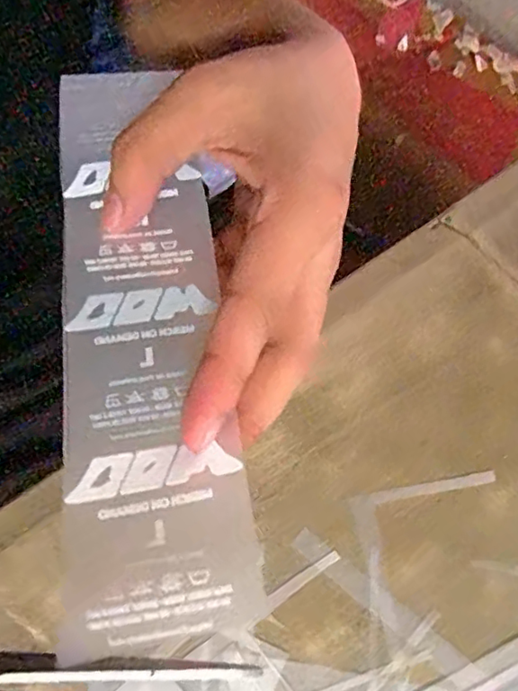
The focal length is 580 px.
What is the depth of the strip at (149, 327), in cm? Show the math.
Edge pixels: (160, 71), (160, 651)
True span: about 18.3 cm
Span in the image = 651 - 71 = 580 px
Depth = focal length * true span / span in the image = 580 * 18.3 / 580 = 18.3 cm
